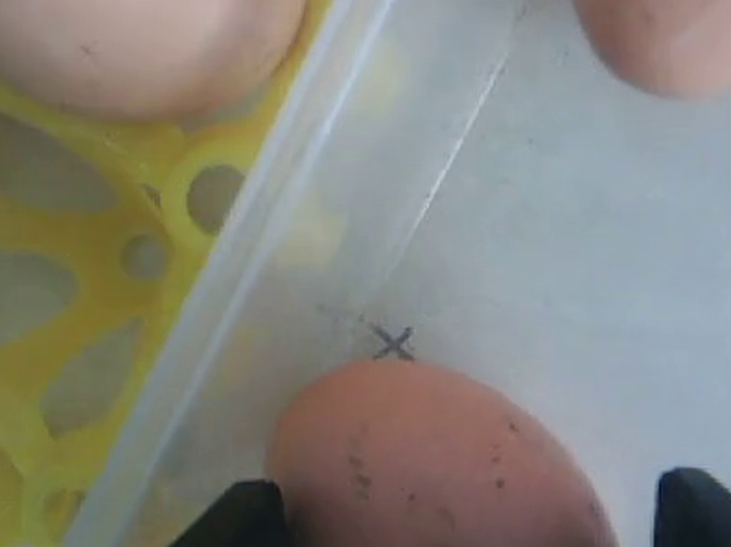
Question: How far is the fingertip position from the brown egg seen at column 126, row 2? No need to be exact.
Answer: 0.08 metres

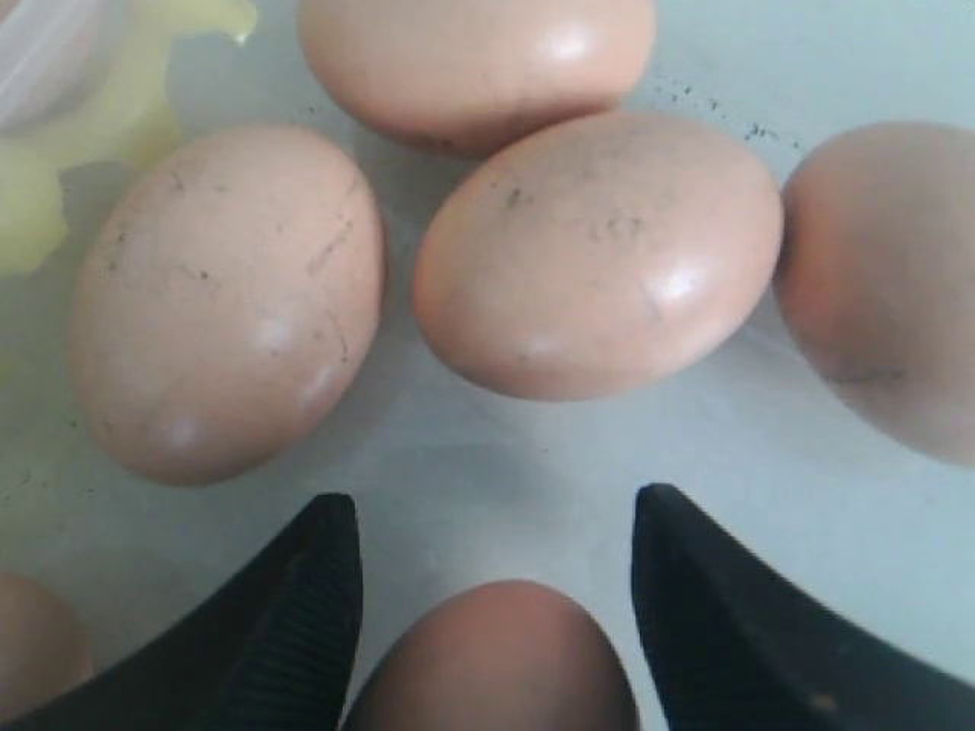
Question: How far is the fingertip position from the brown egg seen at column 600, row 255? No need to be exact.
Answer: 0.05 metres

